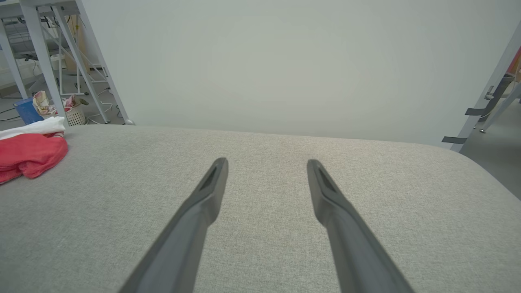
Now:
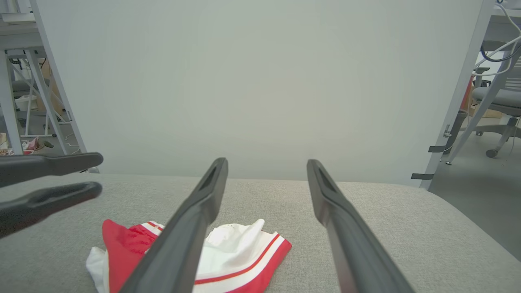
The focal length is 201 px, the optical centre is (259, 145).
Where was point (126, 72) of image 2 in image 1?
[157, 26]
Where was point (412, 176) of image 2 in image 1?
[444, 139]
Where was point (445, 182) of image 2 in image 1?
[475, 150]
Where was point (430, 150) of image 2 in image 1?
[467, 113]
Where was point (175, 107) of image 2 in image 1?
[206, 63]
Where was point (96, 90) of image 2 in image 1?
[129, 45]
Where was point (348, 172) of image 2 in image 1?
[376, 132]
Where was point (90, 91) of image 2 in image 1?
[123, 47]
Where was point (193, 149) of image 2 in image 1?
[223, 106]
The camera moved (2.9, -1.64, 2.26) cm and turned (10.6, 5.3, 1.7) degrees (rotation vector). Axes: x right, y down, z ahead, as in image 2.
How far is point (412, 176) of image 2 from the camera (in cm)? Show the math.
Same point in image 1: (444, 139)
Lens distortion: too large to triangulate
Depth: about 60.8 cm
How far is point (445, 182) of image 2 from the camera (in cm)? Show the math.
Same point in image 1: (475, 150)
Lens distortion: too large to triangulate
Depth: about 121.4 cm
